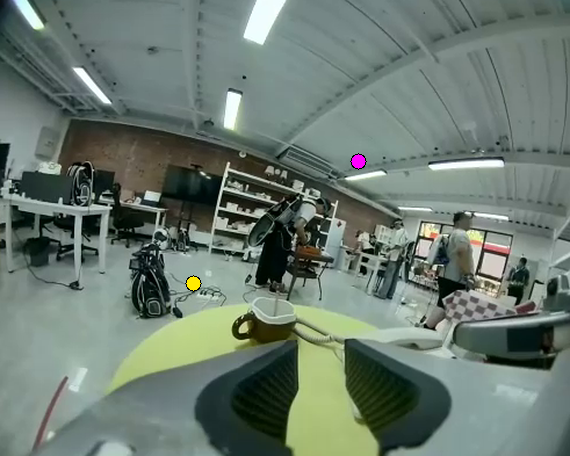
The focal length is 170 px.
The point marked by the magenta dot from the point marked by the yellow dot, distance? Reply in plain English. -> I'd say 3.76 metres.
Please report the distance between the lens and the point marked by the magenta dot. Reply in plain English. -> It's 3.53 metres away.
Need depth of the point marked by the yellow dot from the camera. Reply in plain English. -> Approximately 2.00 metres.
